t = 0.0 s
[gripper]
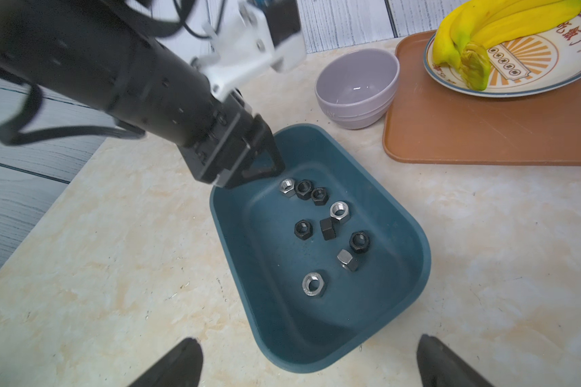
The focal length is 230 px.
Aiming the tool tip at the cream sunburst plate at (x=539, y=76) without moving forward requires 27.5 cm to the right and 10.2 cm up.
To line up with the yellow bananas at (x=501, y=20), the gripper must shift right.
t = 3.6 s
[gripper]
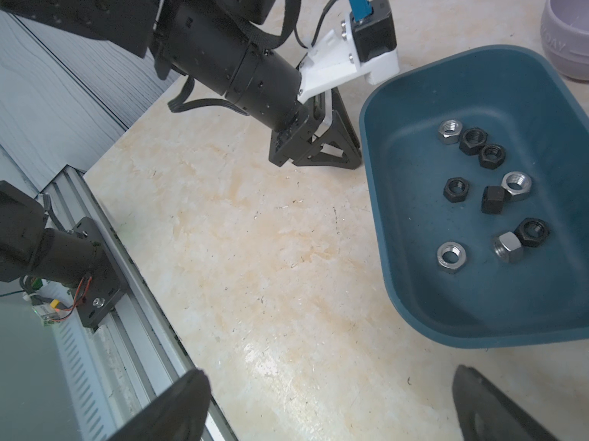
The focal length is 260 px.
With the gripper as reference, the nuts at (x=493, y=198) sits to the right.
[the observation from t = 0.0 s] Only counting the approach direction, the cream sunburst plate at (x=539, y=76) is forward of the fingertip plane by 25.6 cm.
